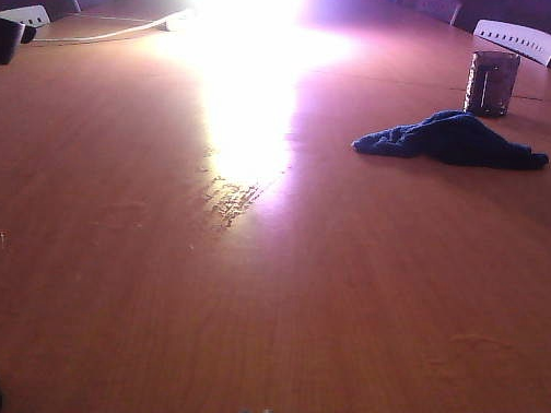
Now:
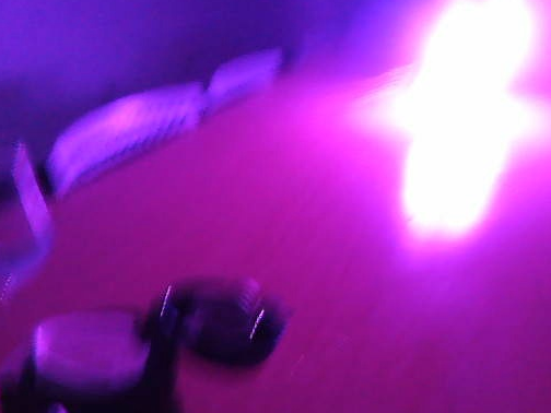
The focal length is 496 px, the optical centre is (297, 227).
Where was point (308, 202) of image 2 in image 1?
[92, 115]
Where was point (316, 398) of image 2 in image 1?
[114, 241]
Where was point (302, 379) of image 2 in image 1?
[97, 232]
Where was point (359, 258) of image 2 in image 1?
[151, 146]
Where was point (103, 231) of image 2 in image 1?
out of view
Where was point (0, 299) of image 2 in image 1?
out of view
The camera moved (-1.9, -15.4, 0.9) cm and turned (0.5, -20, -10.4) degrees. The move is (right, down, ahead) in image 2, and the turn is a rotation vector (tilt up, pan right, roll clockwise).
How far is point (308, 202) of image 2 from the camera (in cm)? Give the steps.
Match in image 1: (92, 115)
Lens distortion: small
Without the rotation = (92, 115) rotated by (-0.5, 20, 10.4) degrees = (296, 109)
Parallax in y = 109 − 202 = -93 px
Pixels from centre = 109 − 227 = -118 px
Depth = (focal length × move down − pixels from centre × move ahead) ÷ parallax = (496 × (-15.4) − (-118) × 0.9) ÷ (-93) = (-7638.4 − (-106.2)) ÷ (-93) = -7532.2 ÷ (-93) = 81.0 cm
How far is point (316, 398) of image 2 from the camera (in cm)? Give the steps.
Match in image 1: (114, 241)
Lens distortion: small
Without the rotation = (114, 241) rotated by (-0.5, 20, 10.4) degrees = (294, 228)
Parallax in y = 228 − 398 = -170 px
Pixels from centre = 228 − 227 = 1 px
Depth = (focal length × move down − pixels from centre × move ahead) ÷ parallax = (496 × (-15.4) − 1 × 0.9) ÷ (-170) = (-7638.4 − 0.9) ÷ (-170) = -7639.3 ÷ (-170) = 44.9 cm
